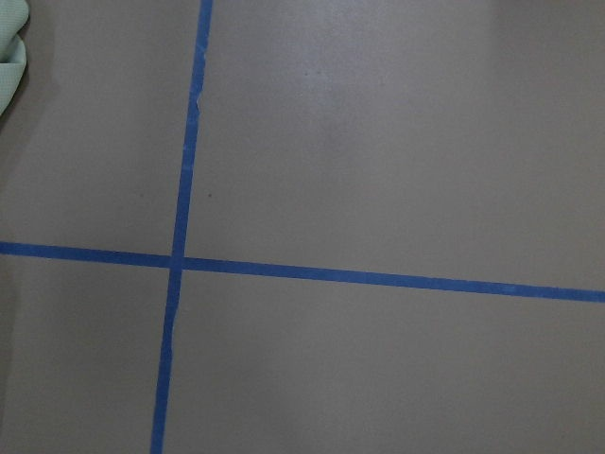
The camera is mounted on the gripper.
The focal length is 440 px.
Q1. Give me the depth of the surface at [71, 151]. Write numbers in words.
A1. Thirty-five centimetres.

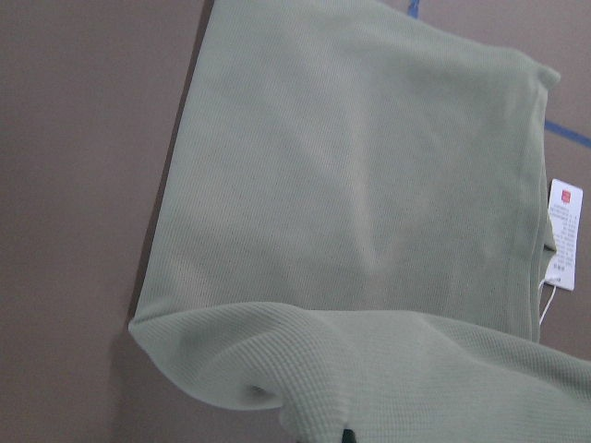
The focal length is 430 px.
Q2. Give me the depth of the surface at [543, 206]. Write numbers in words.
A2. Forty centimetres.

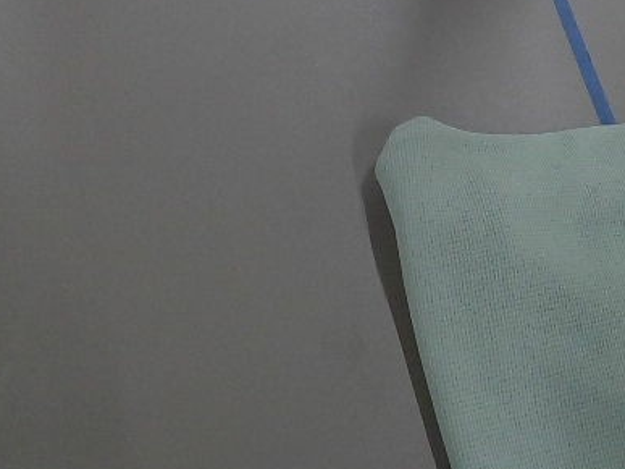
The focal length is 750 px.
Q3. Give me the depth of the surface at [20, 105]. Write numbers in words.
A3. Thirty-seven centimetres.

